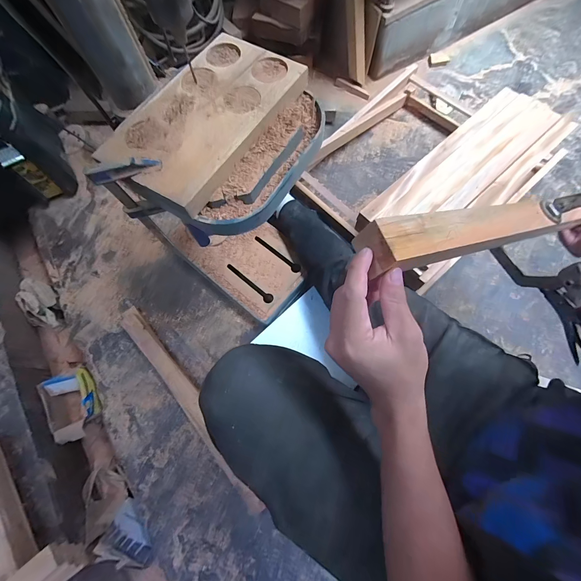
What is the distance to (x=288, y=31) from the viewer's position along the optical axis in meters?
1.030

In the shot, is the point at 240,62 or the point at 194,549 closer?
the point at 240,62

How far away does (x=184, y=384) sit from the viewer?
2.323 ft

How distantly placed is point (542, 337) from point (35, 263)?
1.629m

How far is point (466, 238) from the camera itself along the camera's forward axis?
27.9 centimetres

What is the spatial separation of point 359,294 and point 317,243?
53.4cm

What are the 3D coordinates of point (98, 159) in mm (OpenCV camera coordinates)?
(-232, -159, 345)

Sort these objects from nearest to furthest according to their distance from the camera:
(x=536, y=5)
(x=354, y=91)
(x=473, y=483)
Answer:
(x=473, y=483), (x=354, y=91), (x=536, y=5)

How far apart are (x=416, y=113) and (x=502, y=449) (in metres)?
1.124

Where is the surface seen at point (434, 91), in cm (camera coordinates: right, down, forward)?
(51.2, -70.7, 101.0)

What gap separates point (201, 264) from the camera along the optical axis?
796 millimetres

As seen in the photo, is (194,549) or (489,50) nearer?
(194,549)

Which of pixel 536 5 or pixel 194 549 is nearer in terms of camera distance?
pixel 194 549

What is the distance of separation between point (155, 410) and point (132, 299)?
324mm

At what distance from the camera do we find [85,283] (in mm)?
871

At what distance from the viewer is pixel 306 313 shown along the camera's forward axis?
78.6 cm

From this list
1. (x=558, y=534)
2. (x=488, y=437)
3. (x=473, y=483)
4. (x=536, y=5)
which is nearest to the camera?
(x=558, y=534)

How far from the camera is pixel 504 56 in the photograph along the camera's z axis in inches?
46.11

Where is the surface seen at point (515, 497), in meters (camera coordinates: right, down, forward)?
(0.206, 0.189, 0.260)

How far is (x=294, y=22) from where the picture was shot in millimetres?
1003

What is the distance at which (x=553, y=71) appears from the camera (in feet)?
3.729

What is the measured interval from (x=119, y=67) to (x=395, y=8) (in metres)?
1.007

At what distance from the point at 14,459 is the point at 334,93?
4.970 feet
